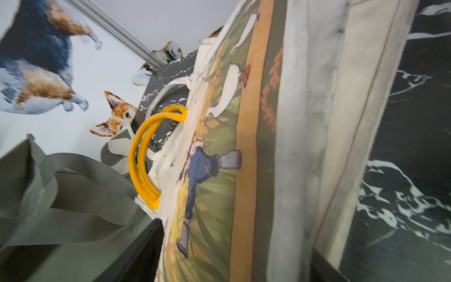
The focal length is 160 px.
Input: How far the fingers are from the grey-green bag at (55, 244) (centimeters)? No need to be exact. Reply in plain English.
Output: 27 cm away.
